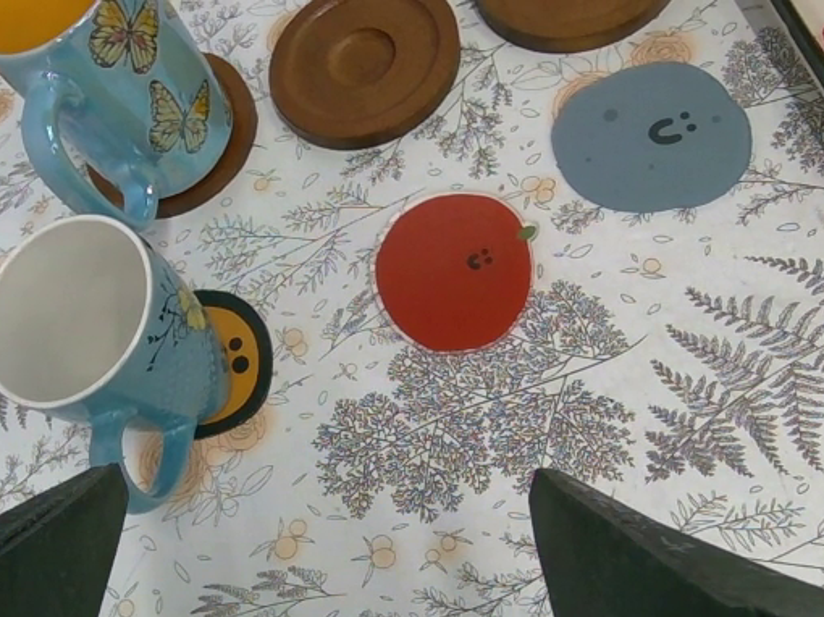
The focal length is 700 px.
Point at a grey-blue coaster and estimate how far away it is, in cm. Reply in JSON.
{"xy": [651, 128], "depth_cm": 33.6}
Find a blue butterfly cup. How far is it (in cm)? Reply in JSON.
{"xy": [100, 60], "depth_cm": 30.2}
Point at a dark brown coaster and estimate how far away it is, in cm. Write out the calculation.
Pixel: (367, 52)
Edges: (270, 75), (456, 75)
Size in pixels = 456 - 270 = 186 px
Physical size: about 10.8 cm
Depth = focal length * physical size / size in pixels = 700 * 10.8 / 186 = 40.6 cm
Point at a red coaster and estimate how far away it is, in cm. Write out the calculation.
Pixel: (453, 265)
Edges: (375, 267), (530, 277)
Size in pixels = sqrt((530 - 375)^2 + (277 - 267)^2) = 155 px
Physical size: about 7.7 cm
Depth = focal length * physical size / size in pixels = 700 * 7.7 / 155 = 34.8 cm
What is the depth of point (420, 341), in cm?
34.0
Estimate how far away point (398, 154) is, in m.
0.374
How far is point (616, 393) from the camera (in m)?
0.308
